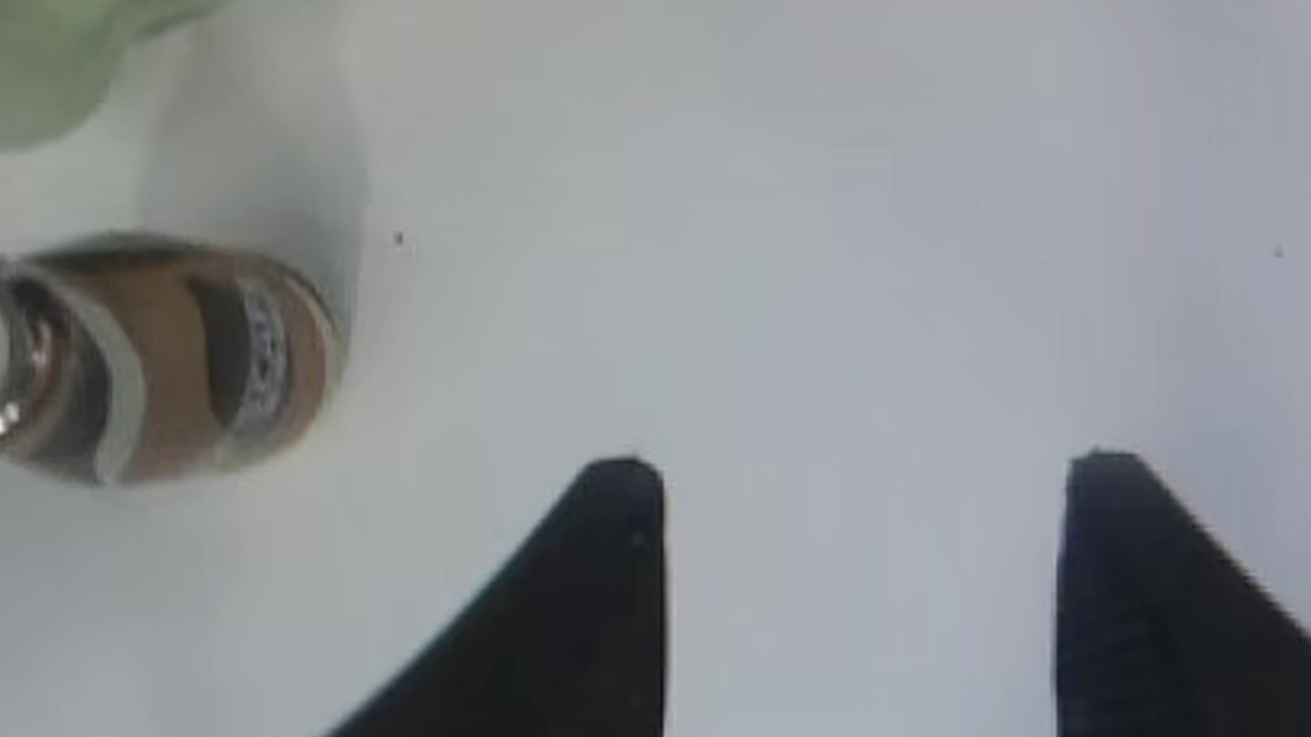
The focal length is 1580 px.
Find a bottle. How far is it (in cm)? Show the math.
Position in the image: (127, 358)
Edge pixels: (70, 249), (70, 481)
Size in the image = 481 - 249 = 232 px
Physical size: about 4.6 cm
Distance from the camera = focal length * physical size / size in the image = 1580 * 4.6 / 232 = 31.3 cm
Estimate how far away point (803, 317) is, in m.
0.420
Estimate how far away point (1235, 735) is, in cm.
8.1
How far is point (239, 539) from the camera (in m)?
0.413
